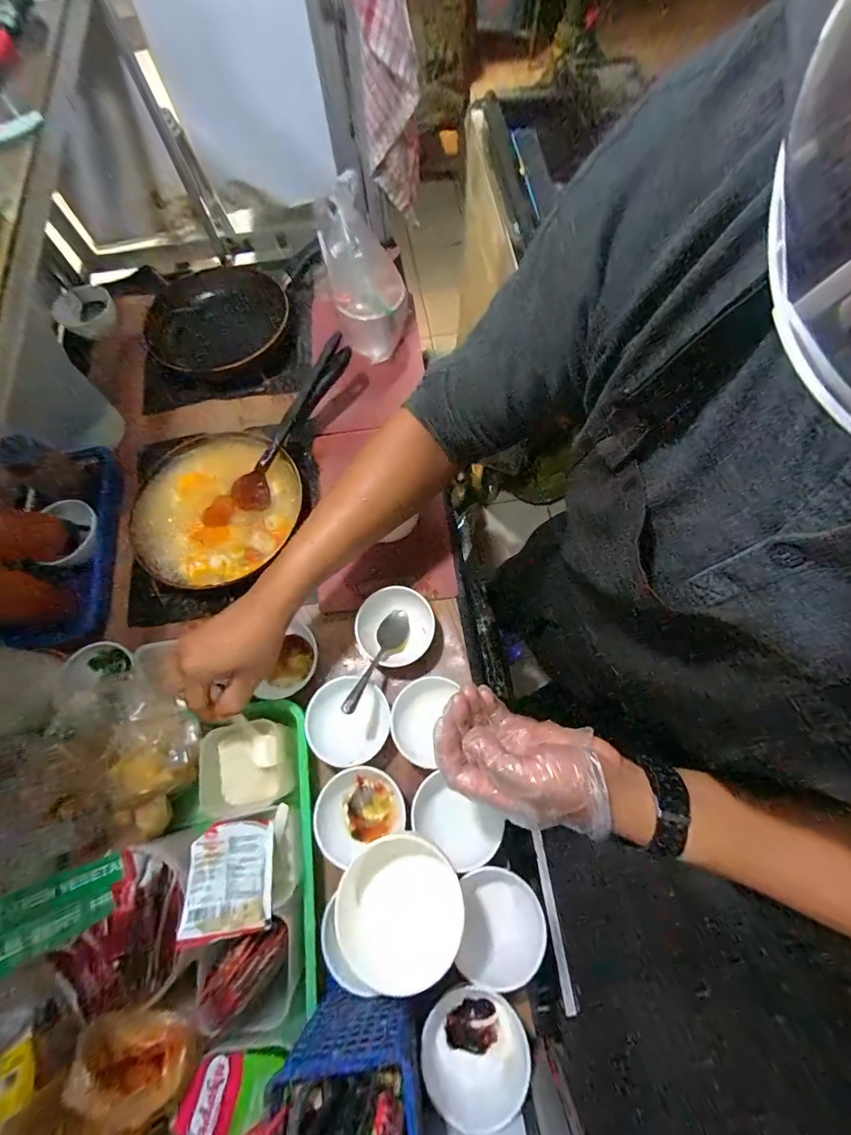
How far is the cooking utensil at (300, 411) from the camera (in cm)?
59.3
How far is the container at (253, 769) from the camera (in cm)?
46.2
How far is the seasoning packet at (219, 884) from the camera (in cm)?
39.0
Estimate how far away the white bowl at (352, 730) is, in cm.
49.3
